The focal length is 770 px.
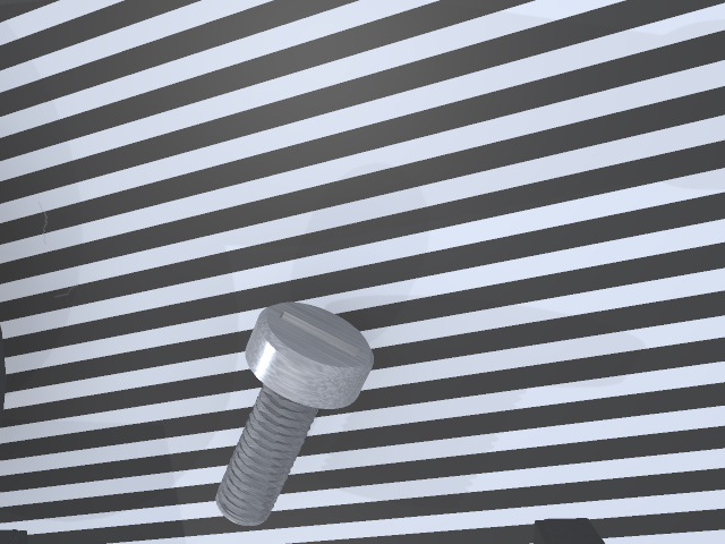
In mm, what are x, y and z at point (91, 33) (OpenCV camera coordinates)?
(-69, -61, 194)

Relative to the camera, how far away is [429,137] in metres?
0.181

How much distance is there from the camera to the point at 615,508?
198 mm

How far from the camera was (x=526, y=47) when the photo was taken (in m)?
0.170

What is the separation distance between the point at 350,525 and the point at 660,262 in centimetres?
11.2

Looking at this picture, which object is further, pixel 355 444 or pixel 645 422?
pixel 355 444

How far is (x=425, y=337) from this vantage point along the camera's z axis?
19.7 centimetres

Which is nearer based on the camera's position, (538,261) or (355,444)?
(538,261)

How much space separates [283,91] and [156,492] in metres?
0.129

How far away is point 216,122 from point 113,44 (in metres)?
0.033

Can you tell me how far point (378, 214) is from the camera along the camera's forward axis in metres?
0.190

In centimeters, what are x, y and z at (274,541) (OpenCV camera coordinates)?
(-2.6, 8.0, 22.8)

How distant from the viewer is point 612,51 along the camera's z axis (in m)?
0.166

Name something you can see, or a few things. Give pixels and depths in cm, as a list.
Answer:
- bolt (278, 426): 19.0 cm

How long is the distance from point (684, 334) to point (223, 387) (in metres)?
0.121

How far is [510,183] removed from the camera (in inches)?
7.09

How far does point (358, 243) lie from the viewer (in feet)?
0.635
